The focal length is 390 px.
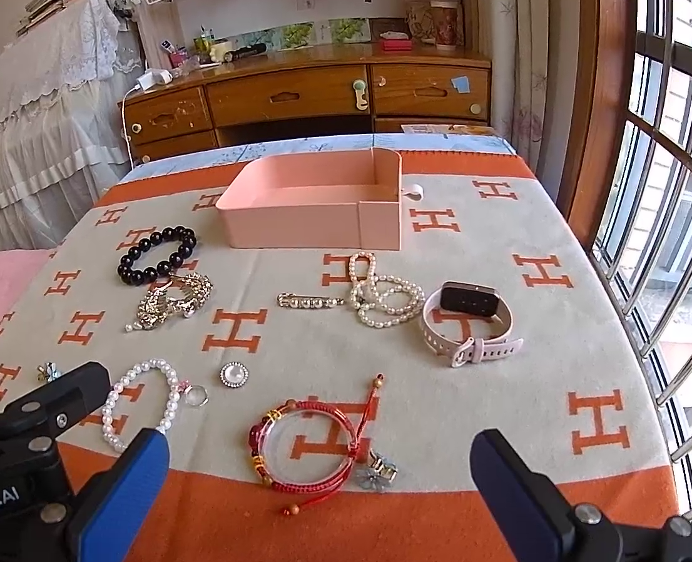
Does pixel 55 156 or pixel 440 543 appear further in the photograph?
pixel 55 156

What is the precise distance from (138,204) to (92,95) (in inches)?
39.57

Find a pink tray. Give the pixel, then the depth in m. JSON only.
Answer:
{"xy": [313, 218], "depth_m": 0.338}

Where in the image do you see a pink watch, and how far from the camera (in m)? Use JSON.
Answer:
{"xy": [469, 324], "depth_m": 0.272}

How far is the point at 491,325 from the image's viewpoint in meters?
0.270

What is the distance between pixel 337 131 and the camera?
3.703 feet

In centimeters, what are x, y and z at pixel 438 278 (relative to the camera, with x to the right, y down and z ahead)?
(7.7, -0.3, 31.4)

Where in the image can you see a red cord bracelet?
(313,449)

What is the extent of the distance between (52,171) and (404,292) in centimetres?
147.9

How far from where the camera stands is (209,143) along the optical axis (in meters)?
1.145

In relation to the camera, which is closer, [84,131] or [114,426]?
[114,426]

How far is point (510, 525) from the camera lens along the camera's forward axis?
2.98 inches

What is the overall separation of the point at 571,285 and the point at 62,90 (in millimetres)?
1586

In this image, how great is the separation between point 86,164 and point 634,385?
4.967 ft

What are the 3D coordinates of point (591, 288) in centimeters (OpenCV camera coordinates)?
(21.9, 0.0, 29.1)

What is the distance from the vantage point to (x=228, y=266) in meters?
0.354

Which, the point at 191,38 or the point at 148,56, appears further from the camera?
the point at 191,38

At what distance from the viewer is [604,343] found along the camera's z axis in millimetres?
245

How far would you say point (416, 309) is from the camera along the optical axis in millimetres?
285

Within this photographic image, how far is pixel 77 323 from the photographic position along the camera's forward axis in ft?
1.033
